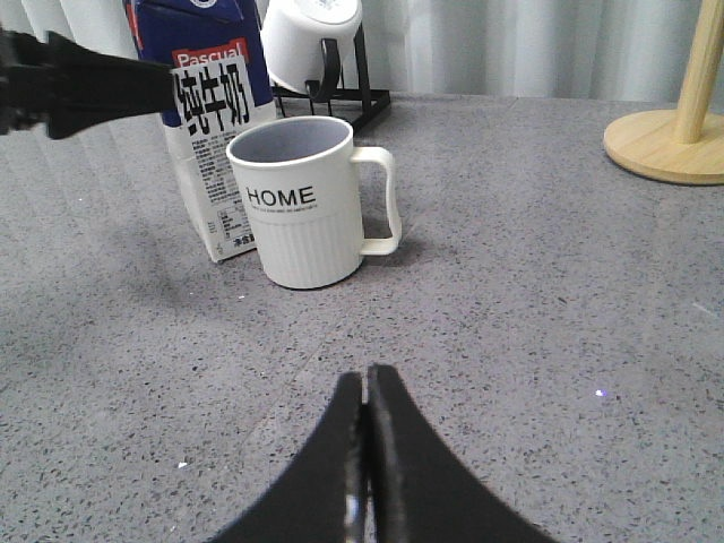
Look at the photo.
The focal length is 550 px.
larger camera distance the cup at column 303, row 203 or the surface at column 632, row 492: The cup at column 303, row 203
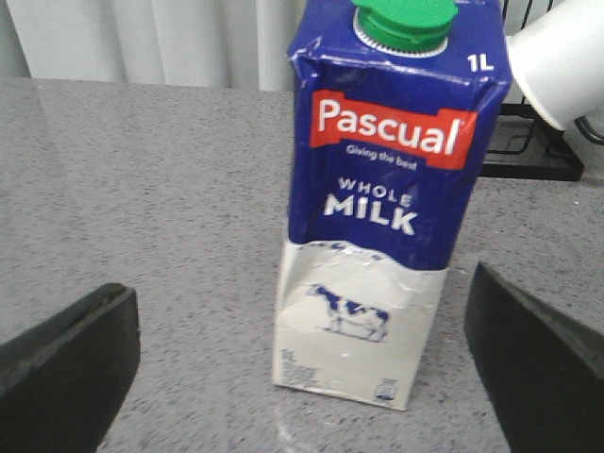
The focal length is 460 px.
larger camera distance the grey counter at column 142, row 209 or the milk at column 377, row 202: The grey counter
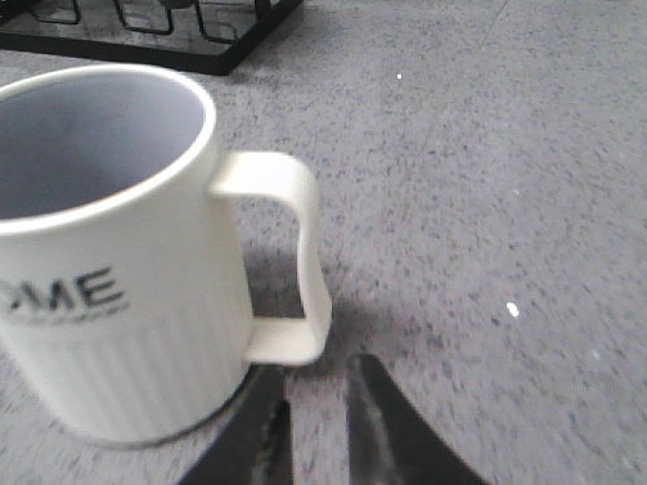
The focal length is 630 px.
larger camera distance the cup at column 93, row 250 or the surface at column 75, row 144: The surface at column 75, row 144
